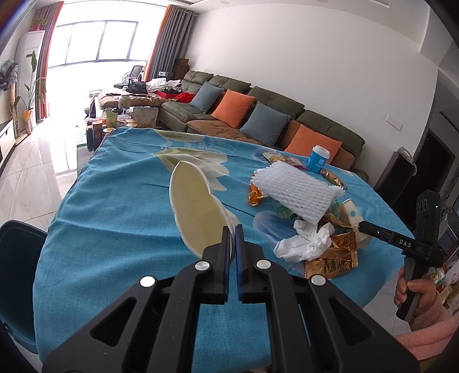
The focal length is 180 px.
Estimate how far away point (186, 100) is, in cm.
220.9
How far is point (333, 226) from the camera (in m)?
0.224
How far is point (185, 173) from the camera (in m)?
0.143
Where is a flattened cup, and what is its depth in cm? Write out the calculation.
Pixel: (195, 207)
Edge pixels: (175, 224), (214, 195)
Span in the image = sqrt((214 - 175)^2 + (224 - 195)^2) = 49 px
Real span: about 4.0 cm
Distance = focal length * real span / span in the image = 180 * 4.0 / 49 = 14.7 cm
